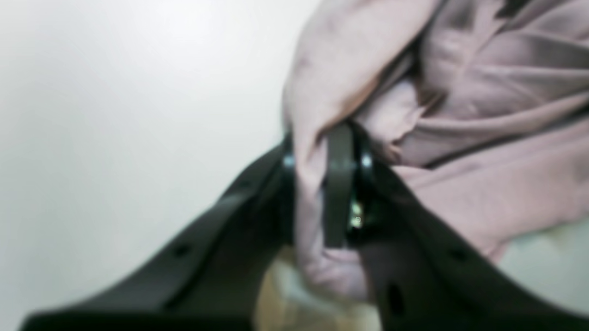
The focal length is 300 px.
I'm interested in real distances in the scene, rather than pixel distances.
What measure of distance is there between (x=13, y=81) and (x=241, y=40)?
83 mm

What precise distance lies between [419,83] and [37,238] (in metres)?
0.161

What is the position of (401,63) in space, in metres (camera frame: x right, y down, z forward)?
(0.045, -0.042, 0.119)

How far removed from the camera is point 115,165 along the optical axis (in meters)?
0.122

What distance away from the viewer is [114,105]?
0.120 m

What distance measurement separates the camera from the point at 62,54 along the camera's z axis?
0.115m

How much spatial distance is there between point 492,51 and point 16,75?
0.607 feet

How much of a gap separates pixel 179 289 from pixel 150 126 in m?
0.087

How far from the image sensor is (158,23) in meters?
0.121

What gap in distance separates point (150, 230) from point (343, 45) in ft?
0.349

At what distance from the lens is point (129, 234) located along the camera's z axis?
0.126 meters

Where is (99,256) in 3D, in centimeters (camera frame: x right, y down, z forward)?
(-7.6, 3.6, 12.4)

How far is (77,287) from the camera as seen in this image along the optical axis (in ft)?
0.404

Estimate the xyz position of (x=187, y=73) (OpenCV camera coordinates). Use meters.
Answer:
(-0.044, -0.038, 0.125)

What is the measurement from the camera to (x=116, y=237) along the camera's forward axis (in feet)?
0.408

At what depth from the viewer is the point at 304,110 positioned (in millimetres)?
102

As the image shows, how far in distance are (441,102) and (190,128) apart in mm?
107

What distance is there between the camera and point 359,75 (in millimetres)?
106
